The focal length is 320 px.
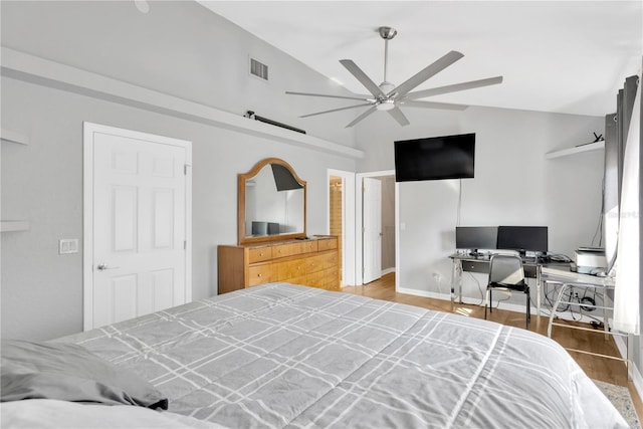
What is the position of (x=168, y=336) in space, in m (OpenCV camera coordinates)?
(-0.71, 0.57, 1.49)

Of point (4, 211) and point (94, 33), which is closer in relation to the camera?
point (4, 211)

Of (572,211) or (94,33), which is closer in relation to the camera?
(94,33)

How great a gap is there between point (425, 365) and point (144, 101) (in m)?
2.77

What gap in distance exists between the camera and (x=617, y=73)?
2449mm

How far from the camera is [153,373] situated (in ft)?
3.78

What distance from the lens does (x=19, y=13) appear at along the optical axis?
210cm

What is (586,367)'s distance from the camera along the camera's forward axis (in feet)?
8.89

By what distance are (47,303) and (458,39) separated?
3604 millimetres

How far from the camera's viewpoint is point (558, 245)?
13.0 feet

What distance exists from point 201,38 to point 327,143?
6.92 ft

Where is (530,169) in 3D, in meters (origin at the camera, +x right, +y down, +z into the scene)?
(2.70, -0.58, 4.11)

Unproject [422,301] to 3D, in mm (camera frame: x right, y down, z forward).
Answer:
(1472, 1274, 4652)

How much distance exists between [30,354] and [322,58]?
10.6ft

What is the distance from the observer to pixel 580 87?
2848mm

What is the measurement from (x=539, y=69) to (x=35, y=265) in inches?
162

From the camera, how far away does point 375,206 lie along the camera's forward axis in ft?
19.3

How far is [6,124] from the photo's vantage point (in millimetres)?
2076

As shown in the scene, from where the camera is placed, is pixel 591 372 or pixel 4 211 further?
pixel 591 372

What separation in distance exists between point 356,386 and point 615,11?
7.89 ft

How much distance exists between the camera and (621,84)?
2.62 meters

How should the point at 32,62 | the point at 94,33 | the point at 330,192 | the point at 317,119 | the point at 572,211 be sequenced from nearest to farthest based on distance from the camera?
the point at 32,62 → the point at 94,33 → the point at 572,211 → the point at 317,119 → the point at 330,192

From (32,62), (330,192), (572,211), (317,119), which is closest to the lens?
(32,62)
